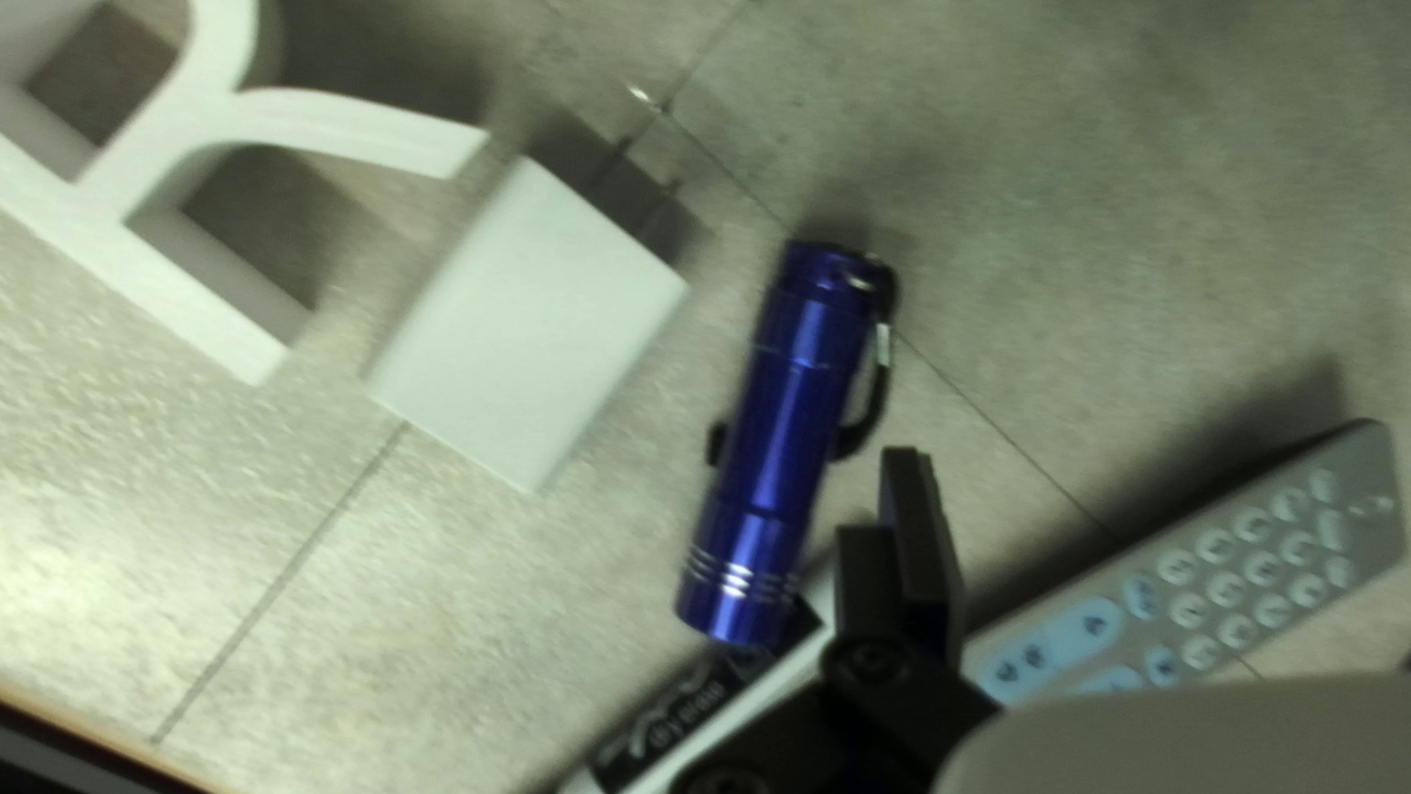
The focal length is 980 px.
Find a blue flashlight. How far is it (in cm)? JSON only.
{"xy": [830, 298], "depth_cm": 20.1}
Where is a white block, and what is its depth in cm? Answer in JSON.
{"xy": [550, 298], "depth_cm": 18.1}
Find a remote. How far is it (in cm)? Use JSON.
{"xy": [1233, 576], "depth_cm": 26.1}
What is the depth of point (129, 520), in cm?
18.9
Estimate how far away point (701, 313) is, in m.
0.218
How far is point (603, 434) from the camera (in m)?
0.217
